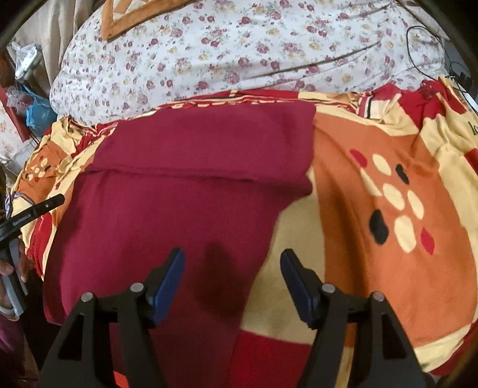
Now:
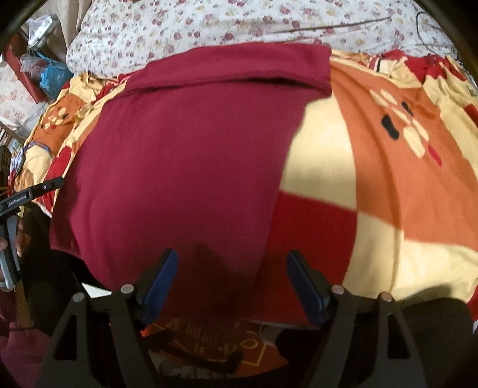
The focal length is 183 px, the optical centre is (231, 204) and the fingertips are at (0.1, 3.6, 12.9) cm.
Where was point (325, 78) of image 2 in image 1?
[305, 172]
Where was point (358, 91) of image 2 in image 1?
[345, 171]
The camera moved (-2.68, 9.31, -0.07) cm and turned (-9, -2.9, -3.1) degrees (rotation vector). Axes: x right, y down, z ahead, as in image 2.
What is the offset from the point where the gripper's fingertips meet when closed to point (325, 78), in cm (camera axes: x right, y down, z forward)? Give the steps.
Same point in image 1: (305, 172)
Lens distortion: too large to triangulate
Depth by eye ≈ 15.5 cm
Right of the camera ≈ 11.0 cm
Down from the camera ≈ -14.8 cm
Offset = (right, down, depth) - fingertips = (11.0, -14.8, 15.5) - (0.1, 3.6, 12.9) = (10.9, -18.4, 2.6) cm
Would closing now pinch that exact spot? no
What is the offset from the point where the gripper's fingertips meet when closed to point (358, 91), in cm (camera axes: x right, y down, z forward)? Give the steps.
Same point in image 1: (345, 171)
Lens distortion: too large to triangulate
Depth by eye ≈ 15.6 cm
Right of the camera ≈ 16.2 cm
Down from the camera ≈ -14.3 cm
Offset = (right, down, depth) - fingertips = (16.2, -14.3, 15.6) - (0.1, 3.6, 12.9) = (16.1, -17.9, 2.7) cm
Would closing now pinch that exact spot? no
